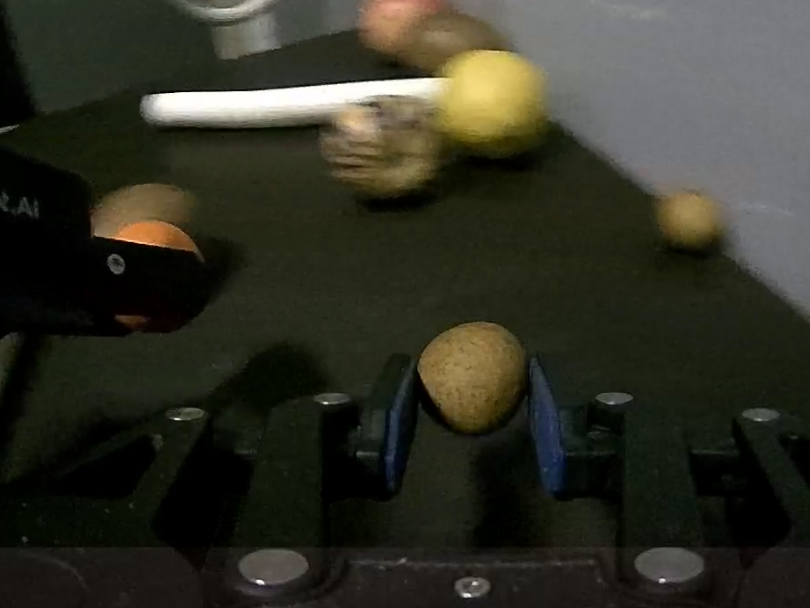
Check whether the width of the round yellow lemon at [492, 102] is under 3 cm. no
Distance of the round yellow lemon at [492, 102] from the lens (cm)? 32 cm
